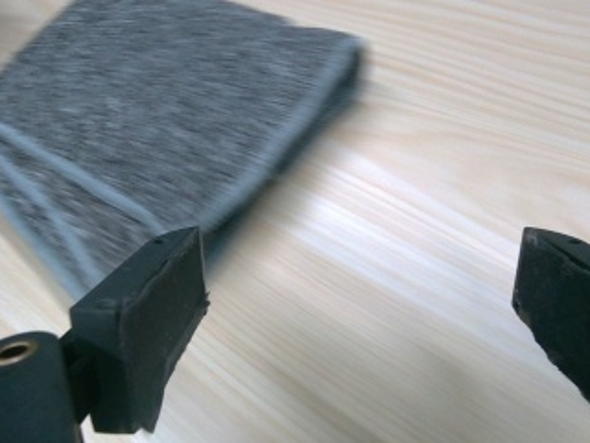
Operator: Next, the distance between the point at (356, 384) and the point at (568, 196). [mm] Format: JSON
Robot: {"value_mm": 104}
Operator: How far away does the point at (485, 237) sit from the point where this was shot? [mm] Format: JSON
Robot: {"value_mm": 137}
Operator: the camera and the point at (568, 196) less than 300 mm apart? Format: JSON
Robot: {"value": true}
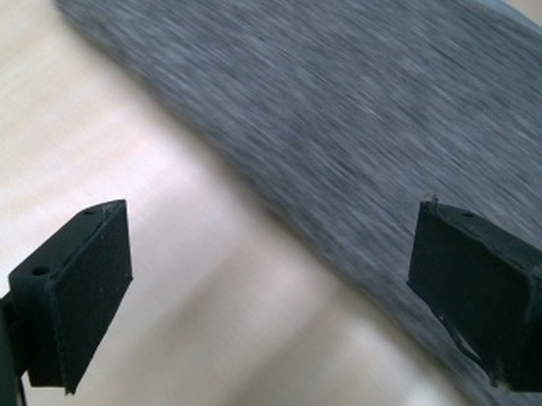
Operator: Next, the distance between the point at (234, 48) and the point at (351, 137). [mm] Format: JSON
Robot: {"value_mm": 66}
Operator: How far away does the point at (492, 305) sit from the point where this was shot? [mm] Format: JSON
Robot: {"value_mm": 74}
Operator: the camera and the point at (351, 137) less than 330 mm apart? Format: JSON
Robot: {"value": true}
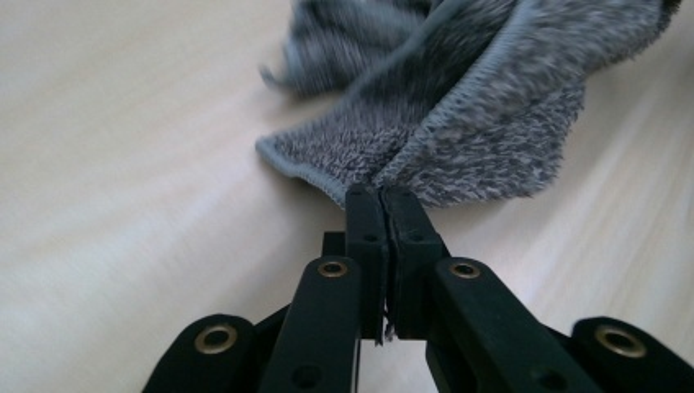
Operator: Next, the distance between the point at (652, 218) and the point at (616, 171). [mm] Format: JSON
Robot: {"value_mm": 29}
Operator: How far away does the point at (616, 171) sit from the point where this was shot? [mm] Format: JSON
Robot: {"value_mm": 187}
Operator: the camera and the point at (652, 218) less than 370 mm apart? Format: JSON
Robot: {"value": true}
